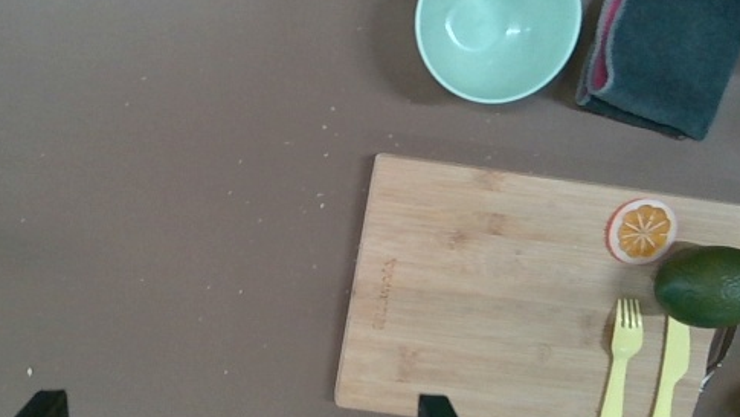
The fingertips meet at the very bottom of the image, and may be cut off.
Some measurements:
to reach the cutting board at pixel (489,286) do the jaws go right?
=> Yes
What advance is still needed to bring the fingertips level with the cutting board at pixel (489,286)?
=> 34.4 cm
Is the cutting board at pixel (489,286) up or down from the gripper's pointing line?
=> Down
